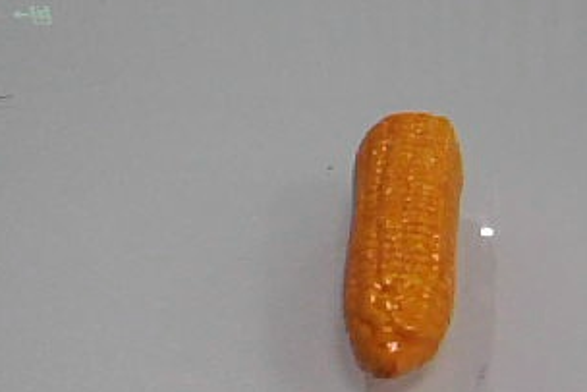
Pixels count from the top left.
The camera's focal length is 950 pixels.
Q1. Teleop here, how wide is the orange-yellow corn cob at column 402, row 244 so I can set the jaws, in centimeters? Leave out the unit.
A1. 3.9

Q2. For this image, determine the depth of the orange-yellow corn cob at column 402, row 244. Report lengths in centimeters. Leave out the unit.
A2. 32.7

